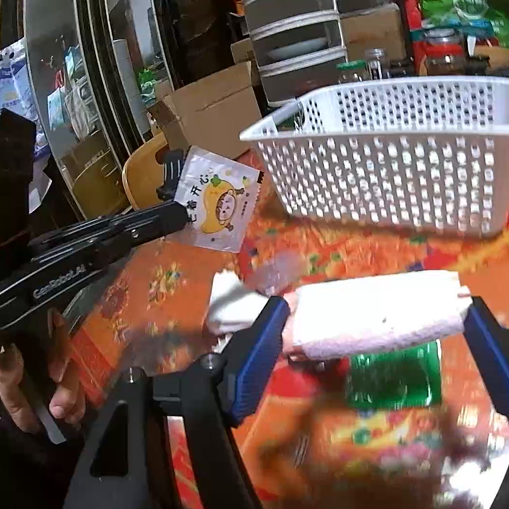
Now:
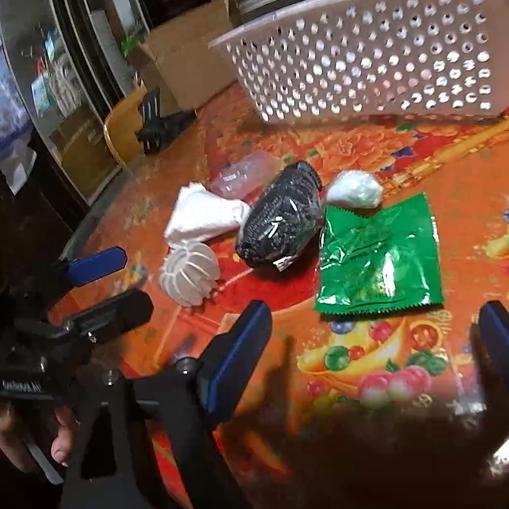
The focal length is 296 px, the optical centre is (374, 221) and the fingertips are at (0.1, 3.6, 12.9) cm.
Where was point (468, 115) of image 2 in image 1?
[471, 233]
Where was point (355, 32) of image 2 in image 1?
[379, 159]
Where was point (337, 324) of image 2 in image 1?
[361, 412]
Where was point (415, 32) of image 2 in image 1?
[432, 166]
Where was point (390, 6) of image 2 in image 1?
[412, 142]
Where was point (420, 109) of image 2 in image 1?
[430, 226]
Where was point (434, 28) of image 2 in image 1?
[449, 164]
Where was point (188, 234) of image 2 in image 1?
[227, 323]
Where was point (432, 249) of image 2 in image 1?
[436, 361]
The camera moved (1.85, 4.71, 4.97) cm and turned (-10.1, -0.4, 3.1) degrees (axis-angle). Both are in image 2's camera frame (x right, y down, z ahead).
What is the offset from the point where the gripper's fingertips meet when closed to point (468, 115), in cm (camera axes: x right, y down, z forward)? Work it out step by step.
Same point in image 1: (471, 233)
Lens distortion: too large to triangulate
Estimated depth ~ 23.8 cm
Right of the camera ~ 8.2 cm
Down from the camera ~ -9.3 cm
From the fingertips = (right, down, depth) - fingertips = (8.2, -9.3, 23.8) - (0.1, 3.6, 12.9) = (8.1, -12.9, 10.9) cm
Between the fingers? no
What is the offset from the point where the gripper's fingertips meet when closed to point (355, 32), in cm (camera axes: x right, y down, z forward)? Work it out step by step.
Same point in image 1: (379, 159)
Lens distortion: too large to triangulate
Estimated depth ~ 19.6 cm
Right of the camera ~ -1.5 cm
Down from the camera ~ -14.7 cm
From the fingertips = (right, down, depth) - fingertips = (-1.5, -14.7, 19.6) - (0.1, 3.6, 12.9) = (-1.6, -18.3, 6.7) cm
Between the fingers? no
